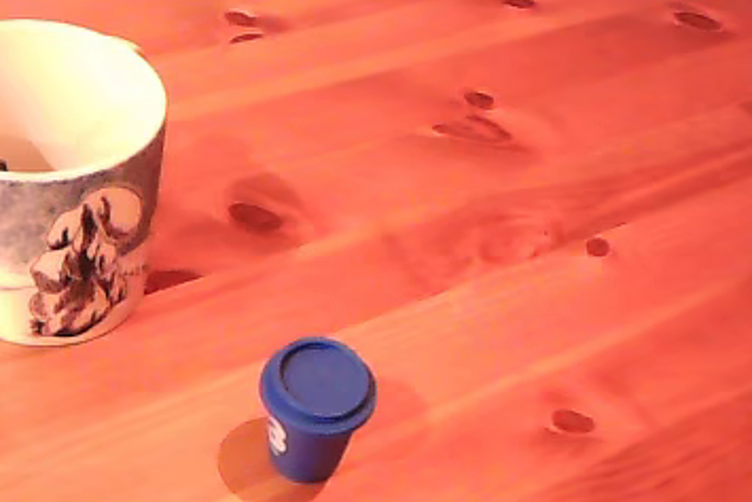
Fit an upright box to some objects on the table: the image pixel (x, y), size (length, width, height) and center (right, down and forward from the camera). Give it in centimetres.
- small blue cup: [314, 392], [3.4, 3.1, 4.2], [-2.1, 5.5, 30.2] cm

